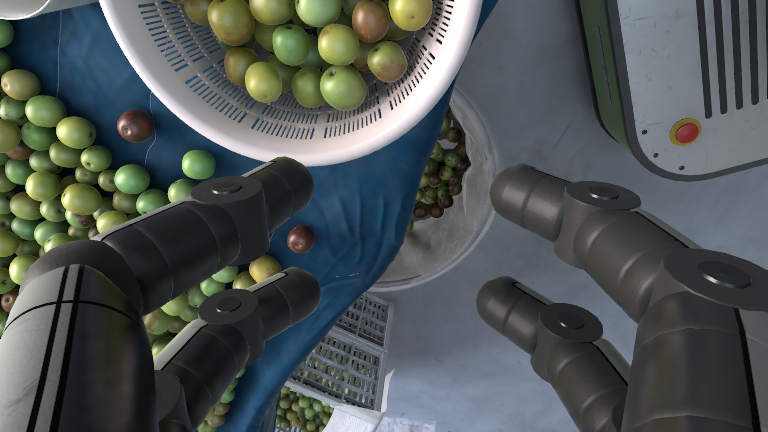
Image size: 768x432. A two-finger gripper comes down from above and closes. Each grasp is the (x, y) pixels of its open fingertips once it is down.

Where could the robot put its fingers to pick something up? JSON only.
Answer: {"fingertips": [[671, 146], [699, 117]]}

